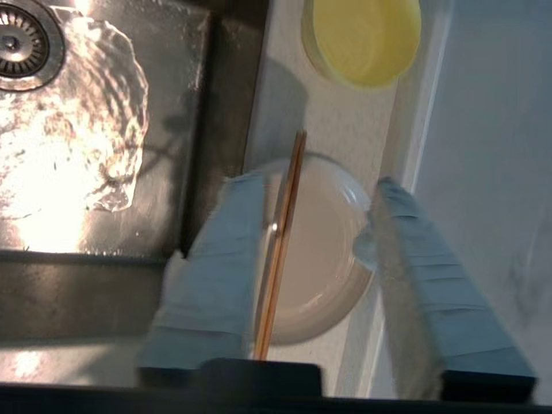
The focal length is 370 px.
Query: The spot at pixel (283, 192) is how far from the camera in cm?
Result: roughly 36.7 cm
Query: The spot at pixel (119, 185) is how far from the camera in cm?
Result: roughly 53.4 cm
Query: The plate at (315, 253) is how far from the camera in cm?
Result: roughly 40.1 cm
Query: The bowl at (363, 38) is how far from the camera in cm?
Result: roughly 38.7 cm
Query: The spot at pixel (97, 66) is how far from the camera in cm?
Result: roughly 50.3 cm
Query: The spot at pixel (259, 43) is how far from the camera in cm?
Result: roughly 37.2 cm
Query: Distance of the spot at pixel (413, 62) from the lens in cm?
Result: roughly 39.9 cm
Query: Where along the depth axis is the spot at pixel (325, 200), counting from the camera in cm?
Result: roughly 39.5 cm
